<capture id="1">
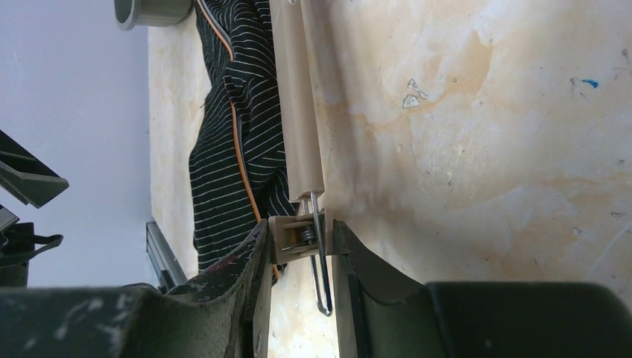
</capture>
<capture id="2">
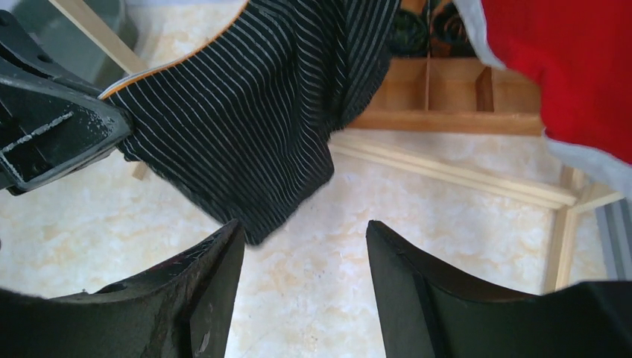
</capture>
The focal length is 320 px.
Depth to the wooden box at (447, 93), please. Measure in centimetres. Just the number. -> 47.5
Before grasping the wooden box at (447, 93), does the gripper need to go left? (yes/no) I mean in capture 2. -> No.
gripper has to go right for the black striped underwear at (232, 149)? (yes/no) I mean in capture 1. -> No.
